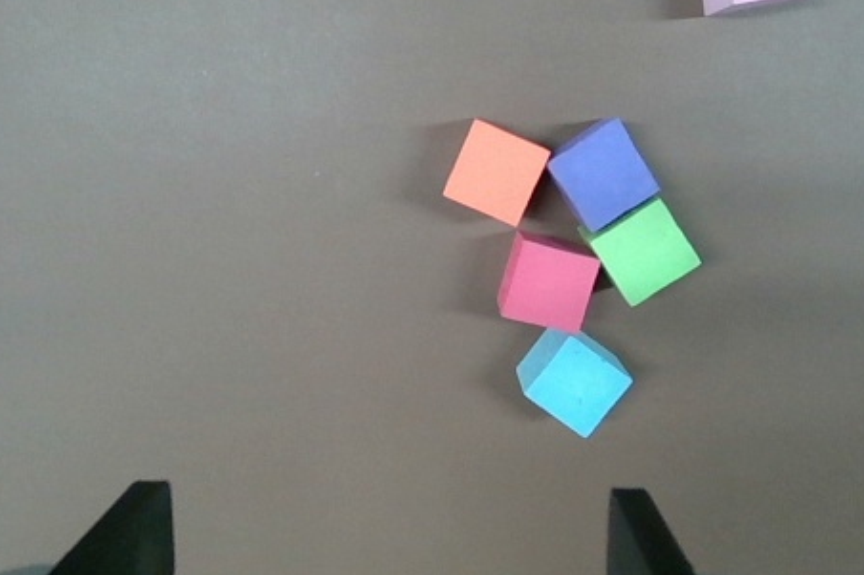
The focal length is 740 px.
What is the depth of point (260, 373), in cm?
62.8
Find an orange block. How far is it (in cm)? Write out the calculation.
Location: (497, 170)
Opposite edges: (479, 211), (513, 134)
Apparent size = √((513 − 479)² + (211 − 134)²) = 84 px
True size ≈ 6.0 cm
Depth = focal length × true size / apparent size = 740 × 6.0 / 84 = 52.9 cm
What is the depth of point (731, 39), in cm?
57.5
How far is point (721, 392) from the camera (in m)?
0.624
